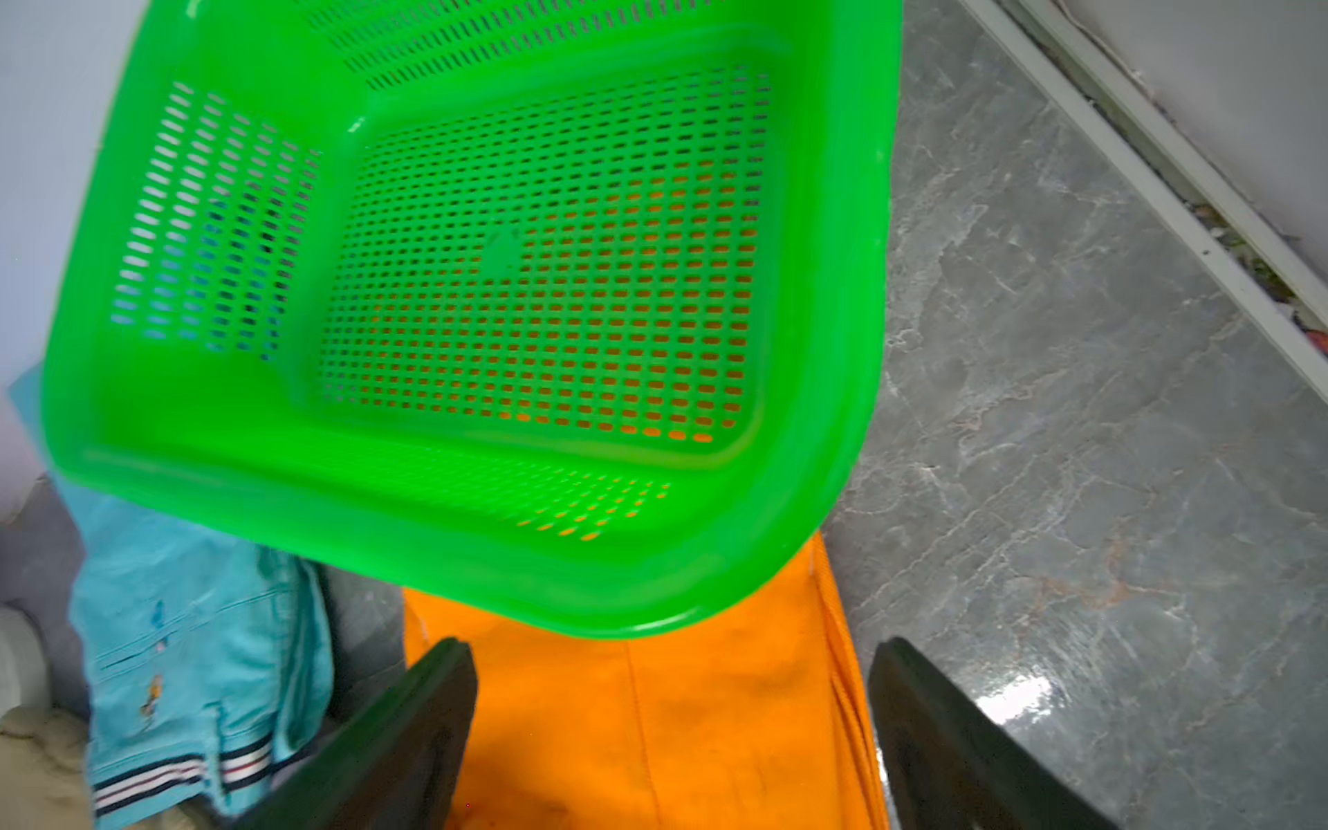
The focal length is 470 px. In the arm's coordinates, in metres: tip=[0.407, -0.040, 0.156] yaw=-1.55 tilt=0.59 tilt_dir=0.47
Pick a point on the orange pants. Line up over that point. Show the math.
Orange pants: pixel (647, 734)
Going straight down, the gripper lands at: (745, 535)
Gap right in the image ≈ -0.042 m
Gap up in the image ≈ -0.081 m
Image right, in the arm's axes = (cos(yaw), sin(yaw)) = (cos(-1.55), sin(-1.55)) = (0.021, -1.000)
Image up, in the arm's axes = (-sin(yaw), cos(yaw)) = (1.000, 0.021)
Move = gap right * image right + gap up * image up = -0.042 * (0.021, -1.000) + (-0.081) * (1.000, 0.021) = (-0.082, 0.040) m
Goal = tip + move = (0.407, -0.040) + (-0.082, 0.040) = (0.325, 0.000) m
Distance to move = sqrt((-0.082)^2 + 0.040^2) = 0.091 m
Already lined up (within 0.02 m)? 0.091 >= 0.02, so no
